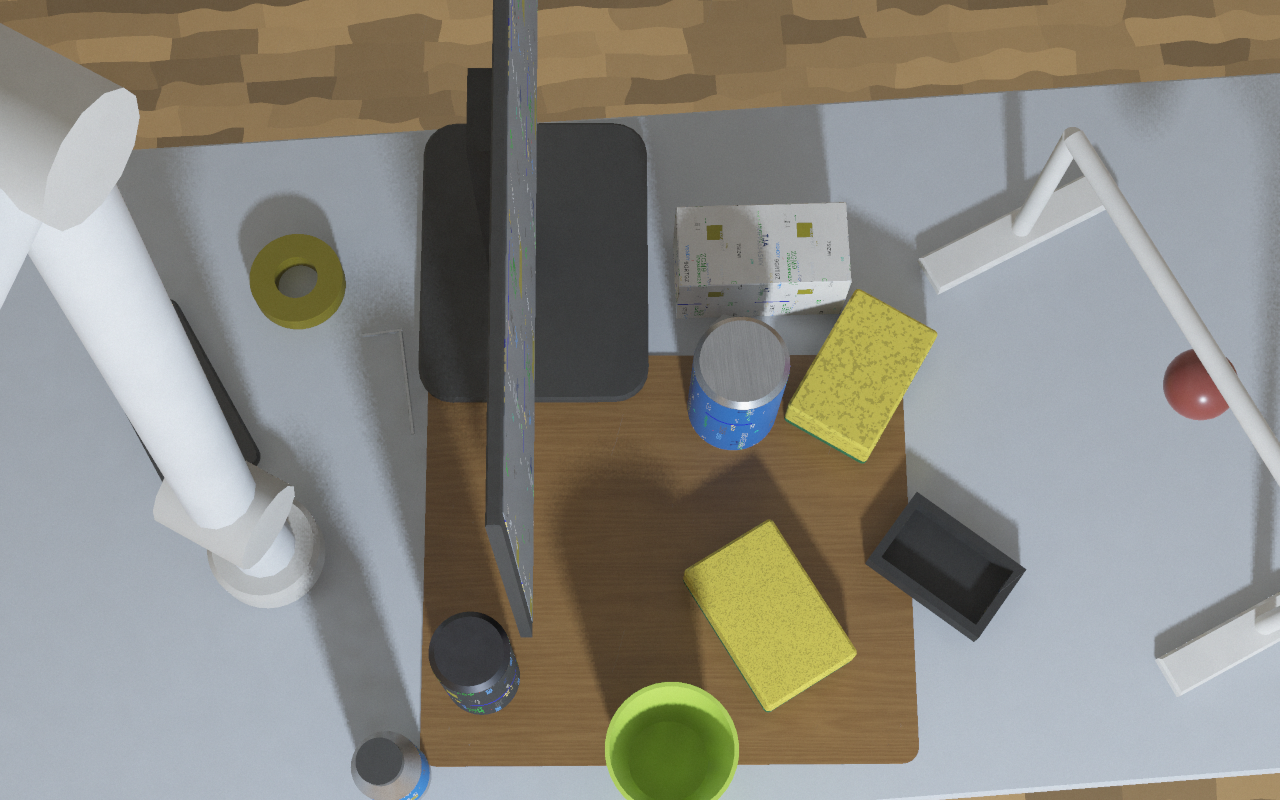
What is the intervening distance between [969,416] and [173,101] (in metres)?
1.357

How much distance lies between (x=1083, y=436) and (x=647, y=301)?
0.338 m

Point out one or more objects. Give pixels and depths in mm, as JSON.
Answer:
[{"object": "tray", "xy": [945, 567], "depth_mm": 1388}, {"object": "ball", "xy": [1192, 388], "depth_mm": 1262}]

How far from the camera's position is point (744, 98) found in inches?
95.79

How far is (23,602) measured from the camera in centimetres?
137.8

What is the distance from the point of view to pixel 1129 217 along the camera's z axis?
126.3cm

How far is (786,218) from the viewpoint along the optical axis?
1384mm

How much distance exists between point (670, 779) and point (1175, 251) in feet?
1.811

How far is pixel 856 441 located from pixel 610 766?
298 millimetres

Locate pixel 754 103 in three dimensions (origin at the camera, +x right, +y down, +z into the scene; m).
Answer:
(0.145, -0.375, 2.431)

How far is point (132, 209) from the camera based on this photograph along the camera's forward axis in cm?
145.9

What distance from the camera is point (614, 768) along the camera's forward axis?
1267 millimetres

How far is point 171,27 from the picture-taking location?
96.46 inches

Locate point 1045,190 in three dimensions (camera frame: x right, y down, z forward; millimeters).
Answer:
(287, -148, 1360)

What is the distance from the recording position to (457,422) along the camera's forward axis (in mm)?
1416

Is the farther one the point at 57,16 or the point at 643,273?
the point at 57,16

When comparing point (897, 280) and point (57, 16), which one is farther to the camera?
point (57, 16)
